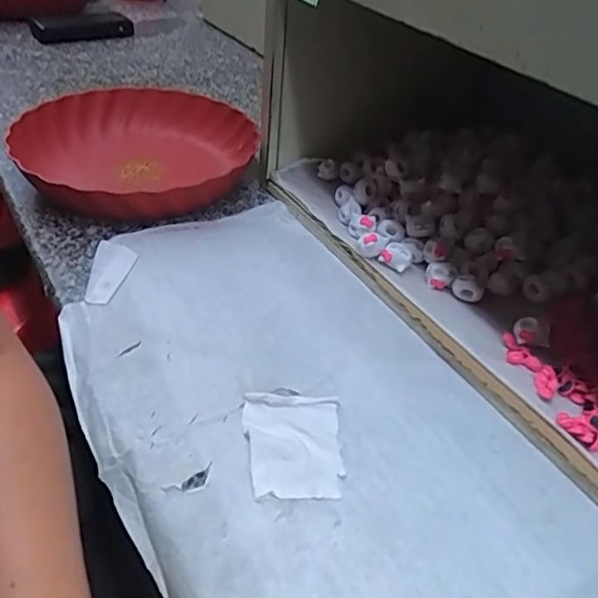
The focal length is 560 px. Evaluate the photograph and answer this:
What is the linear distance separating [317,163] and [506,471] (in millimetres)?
380

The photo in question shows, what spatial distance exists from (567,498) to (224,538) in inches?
8.15

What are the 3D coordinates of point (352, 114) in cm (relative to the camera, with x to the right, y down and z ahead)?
(6.6, -22.8, 68.4)

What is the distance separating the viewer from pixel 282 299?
0.468 metres

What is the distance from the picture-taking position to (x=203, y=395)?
1.253ft

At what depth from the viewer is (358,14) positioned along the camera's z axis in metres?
0.410

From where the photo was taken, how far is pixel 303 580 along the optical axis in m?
0.293

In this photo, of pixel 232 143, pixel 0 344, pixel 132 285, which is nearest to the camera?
pixel 0 344

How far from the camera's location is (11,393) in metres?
0.322

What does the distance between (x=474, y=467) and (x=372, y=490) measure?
7.0cm

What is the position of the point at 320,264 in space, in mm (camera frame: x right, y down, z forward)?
(20, -32, 518)

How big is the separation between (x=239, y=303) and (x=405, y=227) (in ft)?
0.549

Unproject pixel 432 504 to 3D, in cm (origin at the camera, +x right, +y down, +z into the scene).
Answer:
(8.0, 12.3, 33.5)

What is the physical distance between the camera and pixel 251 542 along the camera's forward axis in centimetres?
30.8

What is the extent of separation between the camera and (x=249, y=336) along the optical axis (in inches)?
16.88

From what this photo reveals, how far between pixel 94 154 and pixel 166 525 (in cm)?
47.4

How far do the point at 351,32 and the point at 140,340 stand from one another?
0.977 feet

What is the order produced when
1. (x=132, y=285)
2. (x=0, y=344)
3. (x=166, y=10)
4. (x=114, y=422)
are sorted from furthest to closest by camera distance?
(x=166, y=10) → (x=132, y=285) → (x=114, y=422) → (x=0, y=344)

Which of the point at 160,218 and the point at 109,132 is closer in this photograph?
the point at 160,218

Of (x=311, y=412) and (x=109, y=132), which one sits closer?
(x=311, y=412)

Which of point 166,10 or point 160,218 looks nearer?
point 160,218

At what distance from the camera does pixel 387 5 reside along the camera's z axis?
35.2 cm

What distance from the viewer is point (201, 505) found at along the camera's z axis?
0.321 meters
